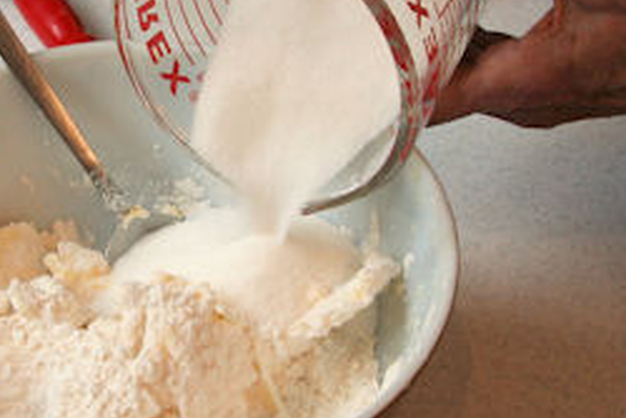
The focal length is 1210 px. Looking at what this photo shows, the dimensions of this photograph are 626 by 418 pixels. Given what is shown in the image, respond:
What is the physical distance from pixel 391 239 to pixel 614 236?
20 cm

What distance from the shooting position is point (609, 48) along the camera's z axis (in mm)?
684

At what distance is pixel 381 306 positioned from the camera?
2.34 ft

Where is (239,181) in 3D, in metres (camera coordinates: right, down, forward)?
(-0.04, -0.02, 0.67)

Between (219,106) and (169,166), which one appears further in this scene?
(169,166)

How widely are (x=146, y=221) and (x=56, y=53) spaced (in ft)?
0.42

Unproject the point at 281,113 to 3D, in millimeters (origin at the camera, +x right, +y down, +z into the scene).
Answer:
(-17, -49, 630)

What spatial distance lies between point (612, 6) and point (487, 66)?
0.08 meters

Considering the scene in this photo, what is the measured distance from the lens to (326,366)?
68cm

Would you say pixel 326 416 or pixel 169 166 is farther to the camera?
pixel 169 166

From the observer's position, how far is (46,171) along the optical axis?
2.49 ft

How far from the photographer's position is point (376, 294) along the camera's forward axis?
69 cm

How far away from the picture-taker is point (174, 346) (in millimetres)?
619

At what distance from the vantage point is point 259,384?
0.65 meters

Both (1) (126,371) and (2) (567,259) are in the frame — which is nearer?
(1) (126,371)

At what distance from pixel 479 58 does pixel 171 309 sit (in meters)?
0.24

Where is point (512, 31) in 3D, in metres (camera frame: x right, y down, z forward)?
(0.15, -0.14, 0.97)

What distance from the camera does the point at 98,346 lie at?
627 millimetres

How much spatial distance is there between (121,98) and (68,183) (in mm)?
68

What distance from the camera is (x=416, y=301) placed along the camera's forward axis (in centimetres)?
67

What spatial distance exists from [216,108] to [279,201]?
7cm
